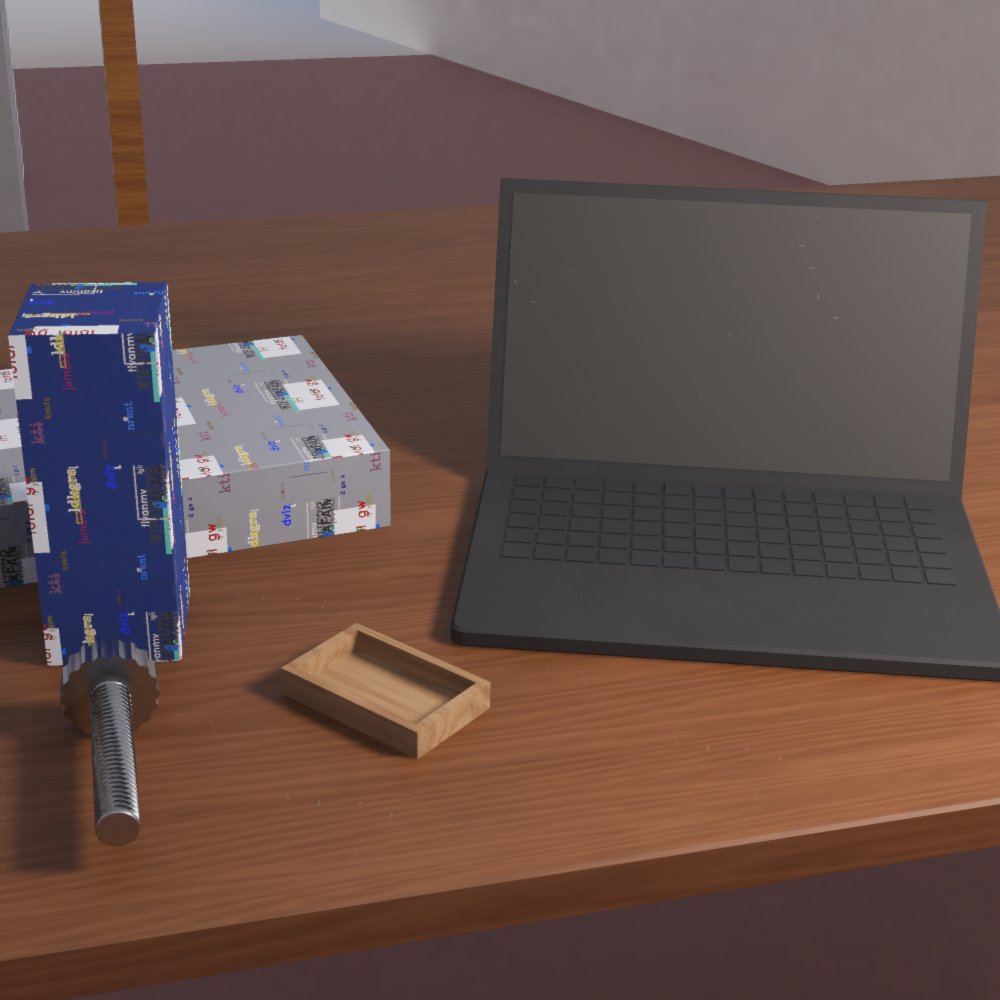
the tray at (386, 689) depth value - 0.87 meters
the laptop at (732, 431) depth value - 1.07 meters
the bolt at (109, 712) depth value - 0.79 meters
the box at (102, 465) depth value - 0.84 meters
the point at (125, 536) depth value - 0.85 meters
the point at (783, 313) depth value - 1.06 meters
